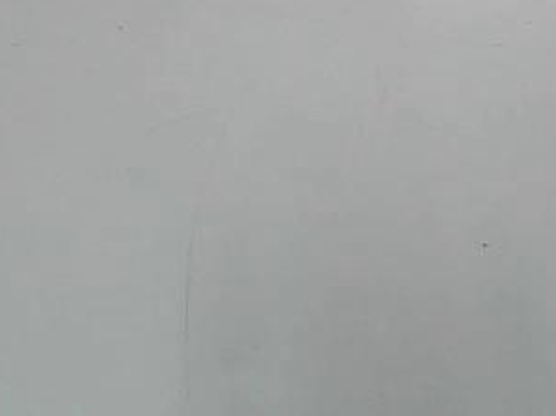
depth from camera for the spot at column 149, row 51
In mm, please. Somewhere near 509 mm.
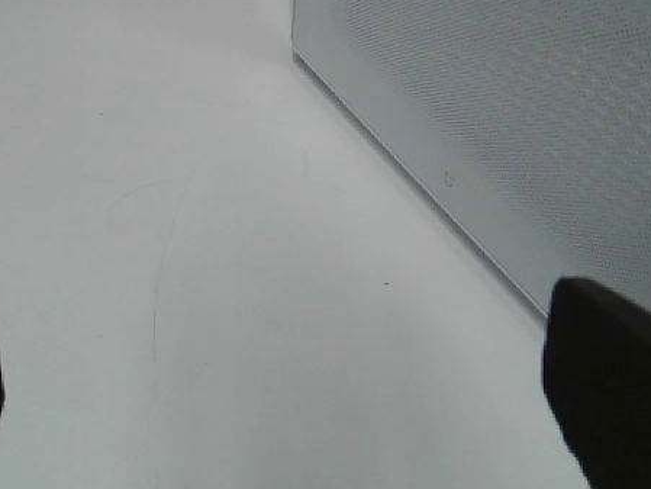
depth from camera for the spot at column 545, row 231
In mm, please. Somewhere near 380 mm.
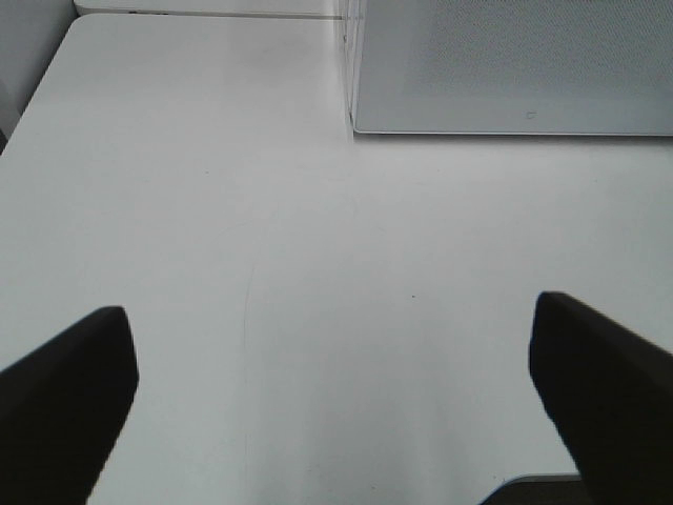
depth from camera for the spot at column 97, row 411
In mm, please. Somewhere near 103 mm.
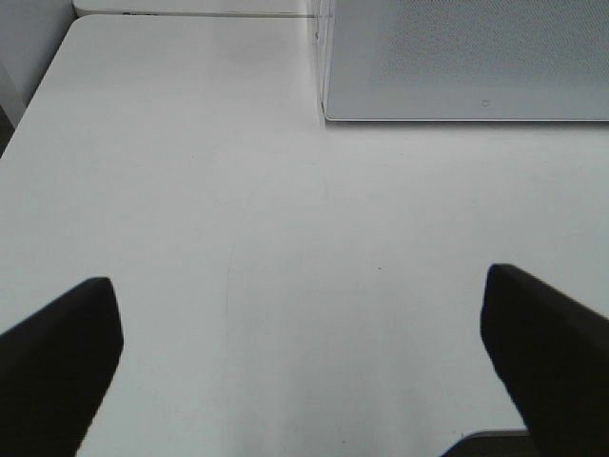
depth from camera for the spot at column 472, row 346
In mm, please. Somewhere near 382 mm.
